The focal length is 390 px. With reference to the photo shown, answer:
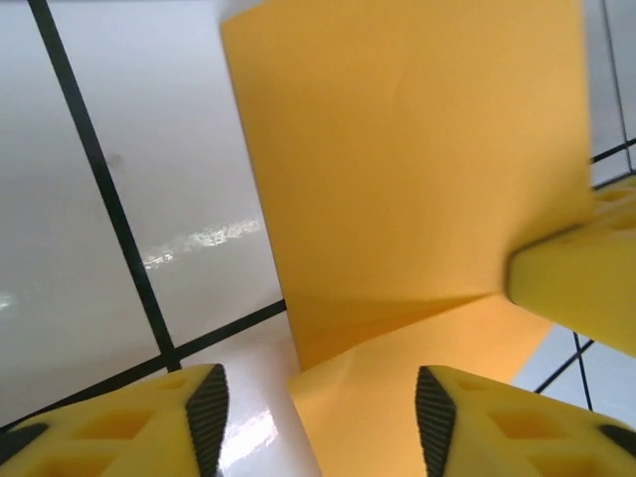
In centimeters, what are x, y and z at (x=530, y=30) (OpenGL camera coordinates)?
(5.5, 5.4, -10.0)

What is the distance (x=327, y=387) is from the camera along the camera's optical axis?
12.0cm

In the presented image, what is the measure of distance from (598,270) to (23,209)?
141 mm

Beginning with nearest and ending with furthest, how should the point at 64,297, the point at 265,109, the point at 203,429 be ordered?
1. the point at 203,429
2. the point at 64,297
3. the point at 265,109

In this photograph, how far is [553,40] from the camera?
10.0cm

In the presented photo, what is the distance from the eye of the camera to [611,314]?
0.094 metres

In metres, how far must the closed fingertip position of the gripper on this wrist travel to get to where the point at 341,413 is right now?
0.035

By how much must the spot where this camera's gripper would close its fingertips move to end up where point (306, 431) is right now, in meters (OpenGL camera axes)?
(-0.004, -0.025, -0.028)

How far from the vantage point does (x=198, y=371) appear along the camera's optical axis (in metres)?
0.085

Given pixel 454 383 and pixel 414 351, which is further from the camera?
pixel 414 351

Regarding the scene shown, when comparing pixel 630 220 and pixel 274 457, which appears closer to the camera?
pixel 630 220

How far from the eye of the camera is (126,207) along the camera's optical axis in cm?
10.6

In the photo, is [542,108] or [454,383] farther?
[542,108]

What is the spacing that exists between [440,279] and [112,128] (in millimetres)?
100

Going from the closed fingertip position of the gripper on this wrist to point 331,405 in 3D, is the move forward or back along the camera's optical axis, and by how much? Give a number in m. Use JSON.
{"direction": "forward", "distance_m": 0.027}

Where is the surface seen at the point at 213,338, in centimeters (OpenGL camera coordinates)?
(-3.1, -2.9, -11.7)

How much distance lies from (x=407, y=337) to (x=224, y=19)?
112 mm

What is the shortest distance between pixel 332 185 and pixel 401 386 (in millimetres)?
65

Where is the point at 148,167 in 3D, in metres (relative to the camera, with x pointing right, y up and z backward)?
(-0.047, 0.020, -0.109)

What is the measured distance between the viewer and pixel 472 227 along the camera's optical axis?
0.364ft

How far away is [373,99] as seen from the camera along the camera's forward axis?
0.109m

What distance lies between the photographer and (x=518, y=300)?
0.364 ft

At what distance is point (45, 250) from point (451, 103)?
0.111 meters

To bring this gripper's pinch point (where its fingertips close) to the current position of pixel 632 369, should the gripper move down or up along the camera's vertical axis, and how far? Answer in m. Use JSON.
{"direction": "down", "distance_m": 0.050}

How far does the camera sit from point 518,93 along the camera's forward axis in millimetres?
103

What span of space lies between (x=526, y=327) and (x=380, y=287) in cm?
4.6

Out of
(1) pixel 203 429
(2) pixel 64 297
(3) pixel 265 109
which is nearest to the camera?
(1) pixel 203 429
